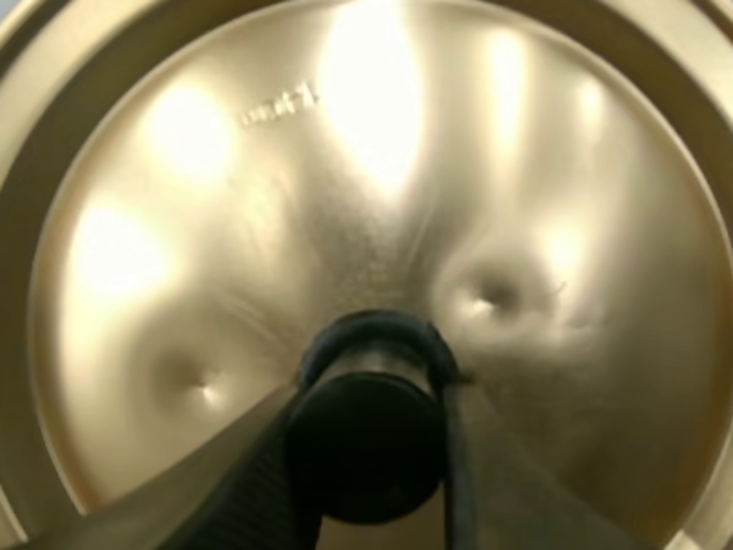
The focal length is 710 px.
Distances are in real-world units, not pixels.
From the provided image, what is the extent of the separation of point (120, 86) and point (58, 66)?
0.039 feet

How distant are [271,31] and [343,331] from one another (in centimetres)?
6.7

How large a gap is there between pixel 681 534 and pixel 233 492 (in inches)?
4.24

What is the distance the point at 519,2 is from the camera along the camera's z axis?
14.3cm

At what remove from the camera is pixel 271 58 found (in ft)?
0.50

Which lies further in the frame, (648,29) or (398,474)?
(648,29)

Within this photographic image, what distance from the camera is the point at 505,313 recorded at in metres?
0.15

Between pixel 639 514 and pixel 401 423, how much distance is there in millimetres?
74

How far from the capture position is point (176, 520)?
0.08m

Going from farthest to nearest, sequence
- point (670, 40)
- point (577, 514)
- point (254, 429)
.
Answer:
point (670, 40)
point (254, 429)
point (577, 514)

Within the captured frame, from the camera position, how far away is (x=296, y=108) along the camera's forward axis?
0.496 ft

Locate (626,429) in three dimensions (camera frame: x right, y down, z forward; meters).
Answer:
(0.056, 0.034, 0.149)

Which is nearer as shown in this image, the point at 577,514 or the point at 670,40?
the point at 577,514

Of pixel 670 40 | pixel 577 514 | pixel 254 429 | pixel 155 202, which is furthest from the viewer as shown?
pixel 155 202

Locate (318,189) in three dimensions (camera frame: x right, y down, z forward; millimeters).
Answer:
(-10, -18, 152)

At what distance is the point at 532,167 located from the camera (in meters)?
0.15

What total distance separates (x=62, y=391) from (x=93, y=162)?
0.05m

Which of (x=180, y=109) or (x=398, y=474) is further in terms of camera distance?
(x=180, y=109)

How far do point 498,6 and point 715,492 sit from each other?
11.5 centimetres

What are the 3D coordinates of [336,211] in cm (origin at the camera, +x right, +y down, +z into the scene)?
(-0.6, -1.4, 15.2)

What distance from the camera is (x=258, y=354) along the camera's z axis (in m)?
0.16

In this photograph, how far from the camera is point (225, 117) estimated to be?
154 mm

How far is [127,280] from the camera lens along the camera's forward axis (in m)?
0.16
